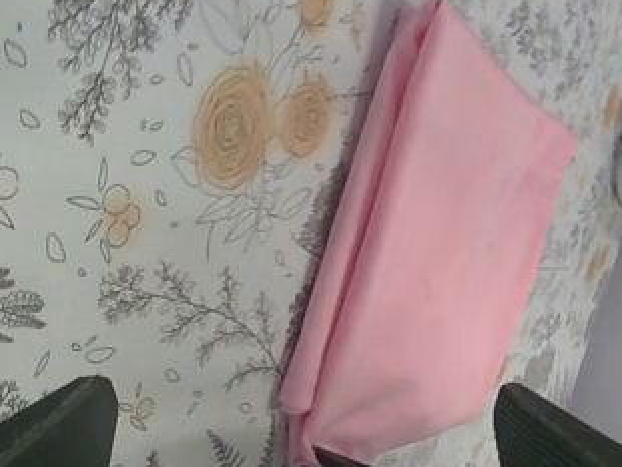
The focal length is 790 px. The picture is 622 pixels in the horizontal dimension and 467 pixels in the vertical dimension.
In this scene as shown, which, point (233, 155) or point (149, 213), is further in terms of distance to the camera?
point (233, 155)

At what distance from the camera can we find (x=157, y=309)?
0.241 m

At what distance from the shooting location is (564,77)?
0.530 metres

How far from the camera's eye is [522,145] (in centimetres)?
42.6

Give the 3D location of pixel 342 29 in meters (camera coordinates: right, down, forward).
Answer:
(0.011, -0.072, 0.288)

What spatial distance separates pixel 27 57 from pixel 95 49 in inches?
0.80

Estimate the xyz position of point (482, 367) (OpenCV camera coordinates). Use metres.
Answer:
(0.104, 0.082, 0.473)

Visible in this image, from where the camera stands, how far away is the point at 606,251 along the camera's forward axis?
82.3 cm

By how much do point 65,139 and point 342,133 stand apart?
0.134 m

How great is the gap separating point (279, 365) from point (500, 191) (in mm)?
176

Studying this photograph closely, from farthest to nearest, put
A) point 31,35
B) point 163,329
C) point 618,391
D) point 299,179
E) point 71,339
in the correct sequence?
point 618,391, point 299,179, point 163,329, point 71,339, point 31,35

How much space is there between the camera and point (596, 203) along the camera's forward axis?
28.40 inches

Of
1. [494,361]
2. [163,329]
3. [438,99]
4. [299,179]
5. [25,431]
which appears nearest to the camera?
[25,431]

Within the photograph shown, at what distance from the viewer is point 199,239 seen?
0.249 m

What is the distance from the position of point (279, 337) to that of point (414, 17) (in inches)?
5.25

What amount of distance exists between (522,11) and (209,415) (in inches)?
11.12

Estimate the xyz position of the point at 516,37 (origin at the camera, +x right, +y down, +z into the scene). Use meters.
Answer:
(0.112, -0.106, 0.437)

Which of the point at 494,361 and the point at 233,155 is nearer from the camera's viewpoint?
the point at 233,155

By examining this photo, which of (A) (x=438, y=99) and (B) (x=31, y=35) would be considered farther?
(A) (x=438, y=99)

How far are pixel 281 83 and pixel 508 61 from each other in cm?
21.0

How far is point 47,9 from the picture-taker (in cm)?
18.2

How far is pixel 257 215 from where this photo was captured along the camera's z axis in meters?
0.273

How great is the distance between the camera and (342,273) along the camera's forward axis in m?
0.312
